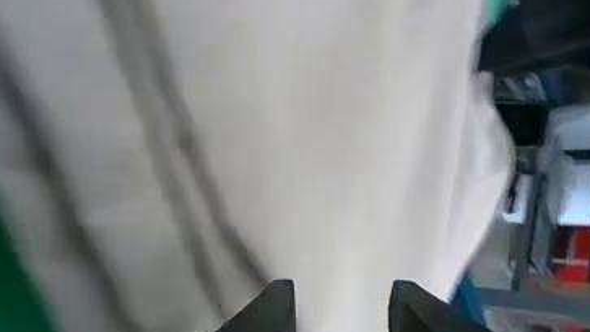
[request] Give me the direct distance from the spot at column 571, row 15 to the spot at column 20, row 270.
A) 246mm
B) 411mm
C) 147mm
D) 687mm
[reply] A)
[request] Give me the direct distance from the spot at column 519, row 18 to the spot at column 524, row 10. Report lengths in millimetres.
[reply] 4mm
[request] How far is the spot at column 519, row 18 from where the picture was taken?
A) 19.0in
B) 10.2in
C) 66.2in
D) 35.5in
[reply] B)
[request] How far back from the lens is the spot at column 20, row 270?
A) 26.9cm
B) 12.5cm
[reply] B)
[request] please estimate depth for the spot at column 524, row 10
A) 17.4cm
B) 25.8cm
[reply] B)
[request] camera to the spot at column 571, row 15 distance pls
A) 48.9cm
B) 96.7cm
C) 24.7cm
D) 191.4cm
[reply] C)
